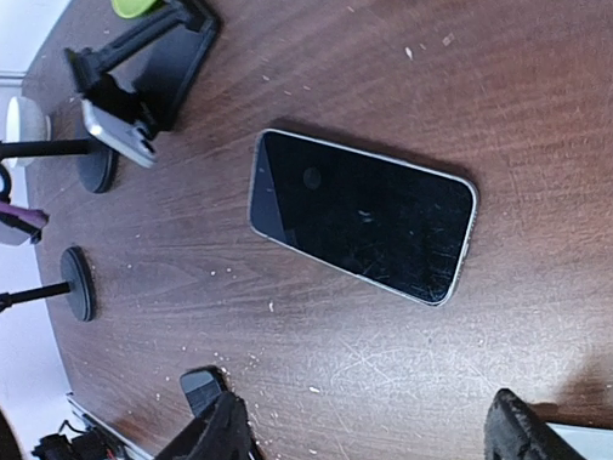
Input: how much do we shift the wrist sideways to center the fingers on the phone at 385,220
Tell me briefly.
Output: Probably 1.3 cm right.
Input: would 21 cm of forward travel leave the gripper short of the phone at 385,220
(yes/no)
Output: no
